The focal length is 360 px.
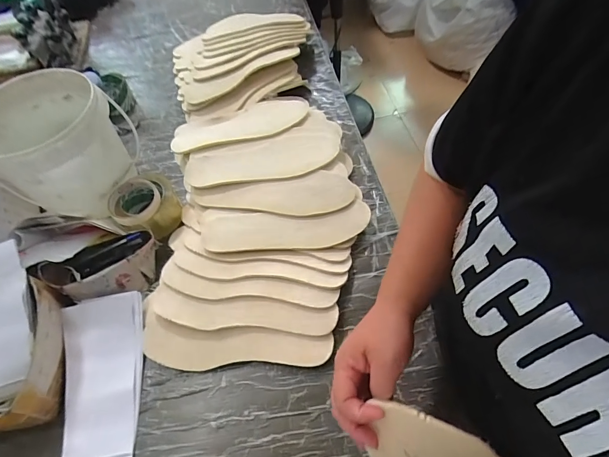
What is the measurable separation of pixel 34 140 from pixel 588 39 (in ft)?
2.596

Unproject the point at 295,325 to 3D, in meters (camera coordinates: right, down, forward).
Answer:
(-0.014, 0.137, 0.512)

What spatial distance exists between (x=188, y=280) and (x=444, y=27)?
2.030 m

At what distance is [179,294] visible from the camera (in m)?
0.537

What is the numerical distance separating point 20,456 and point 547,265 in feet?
2.075

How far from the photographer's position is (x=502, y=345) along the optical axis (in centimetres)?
26.5

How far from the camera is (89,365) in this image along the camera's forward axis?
50.5 centimetres

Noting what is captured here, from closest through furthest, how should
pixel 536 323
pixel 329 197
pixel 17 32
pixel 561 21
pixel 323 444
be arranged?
pixel 561 21, pixel 536 323, pixel 323 444, pixel 329 197, pixel 17 32

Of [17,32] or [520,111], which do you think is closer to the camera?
[520,111]

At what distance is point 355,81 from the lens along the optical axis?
79.01 inches

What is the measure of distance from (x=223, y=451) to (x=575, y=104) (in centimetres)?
49.9

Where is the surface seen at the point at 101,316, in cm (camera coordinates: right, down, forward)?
(-30.4, 13.2, 52.7)

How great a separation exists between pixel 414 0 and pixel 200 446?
8.338ft

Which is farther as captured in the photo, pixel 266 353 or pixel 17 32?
pixel 17 32

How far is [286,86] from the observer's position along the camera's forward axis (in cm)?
79.5

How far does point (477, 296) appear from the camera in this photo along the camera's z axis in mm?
281

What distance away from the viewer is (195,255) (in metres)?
0.567

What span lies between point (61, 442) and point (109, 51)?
930 mm

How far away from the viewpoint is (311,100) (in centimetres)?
80.6

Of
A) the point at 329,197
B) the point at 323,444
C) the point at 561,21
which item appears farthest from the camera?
the point at 329,197

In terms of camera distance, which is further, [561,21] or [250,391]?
[250,391]

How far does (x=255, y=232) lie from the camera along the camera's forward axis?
0.570 meters

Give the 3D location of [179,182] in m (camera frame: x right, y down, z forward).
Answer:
(-0.246, -0.090, 0.701)
